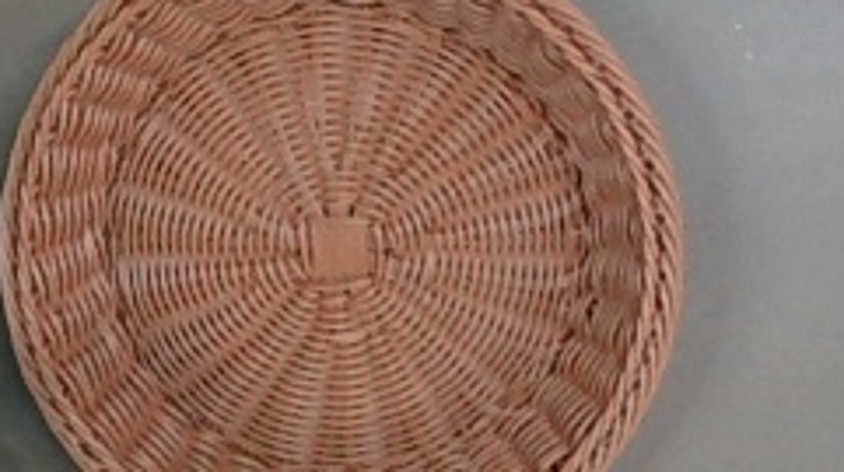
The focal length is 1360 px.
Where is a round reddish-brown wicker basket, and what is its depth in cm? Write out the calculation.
Position in the image: (344, 218)
Opposite edges: (1, 249), (681, 249)
Apparent span = 681 - 1 = 680 px
True span ≈ 28.8 cm
Depth = focal length · true span / apparent span = 1360 · 28.8 / 680 = 57.6 cm
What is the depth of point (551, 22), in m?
0.549
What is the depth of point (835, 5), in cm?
59.6
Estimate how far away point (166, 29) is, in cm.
58.3
